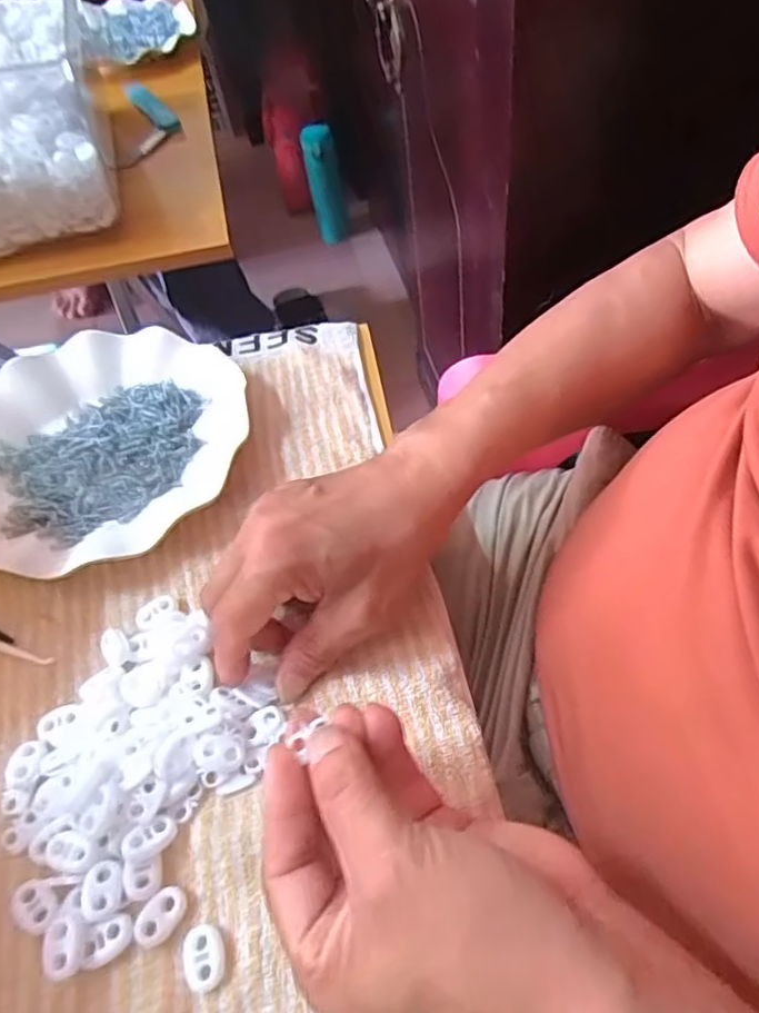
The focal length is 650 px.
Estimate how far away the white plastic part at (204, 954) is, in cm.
26.4
